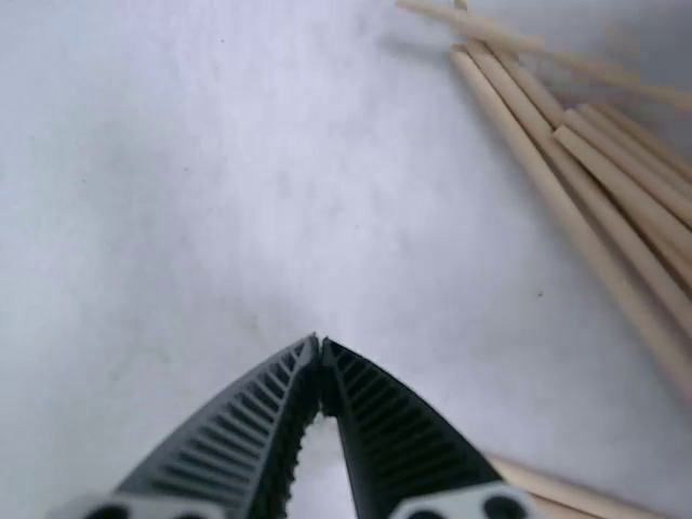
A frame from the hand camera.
<question>Judging from the image, how far is pixel 129,44 from pixel 297,110? [cm]</question>
<answer>I'd say 8.0 cm.</answer>
<question>What's the camera depth reading for pixel 129,44? [cm]</question>
<answer>Roughly 20.0 cm.</answer>
<question>Check if pixel 657,189 is closer to camera than pixel 129,487. Answer yes or no.</question>
<answer>No</answer>
<question>camera to pixel 457,271 distance pls
[cm]</question>
<answer>Looks like 16.2 cm.</answer>
